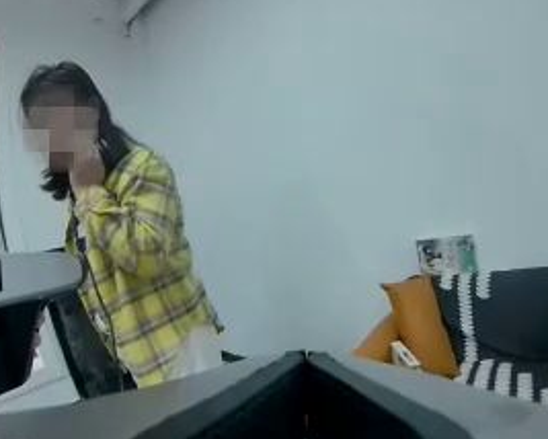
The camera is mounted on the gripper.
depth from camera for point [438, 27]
0.94 m
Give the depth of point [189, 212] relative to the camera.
2.10 m
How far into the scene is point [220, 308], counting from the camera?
2.05 m
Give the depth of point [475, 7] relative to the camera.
0.83 m
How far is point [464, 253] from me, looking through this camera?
1.01 m
